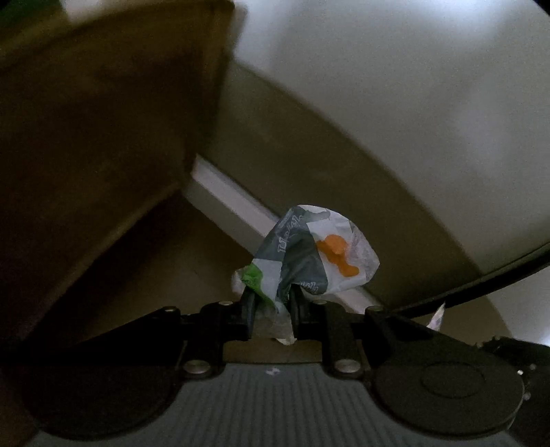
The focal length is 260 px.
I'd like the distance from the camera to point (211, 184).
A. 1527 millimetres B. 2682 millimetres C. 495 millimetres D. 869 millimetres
C
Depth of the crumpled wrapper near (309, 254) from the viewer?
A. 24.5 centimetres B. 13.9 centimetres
B
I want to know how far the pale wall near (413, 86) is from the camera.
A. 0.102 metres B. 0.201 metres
B
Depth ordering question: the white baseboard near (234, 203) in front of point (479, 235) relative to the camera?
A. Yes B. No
B
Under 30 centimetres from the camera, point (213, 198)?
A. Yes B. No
B
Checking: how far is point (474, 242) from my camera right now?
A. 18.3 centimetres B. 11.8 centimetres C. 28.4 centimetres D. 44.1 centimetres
C
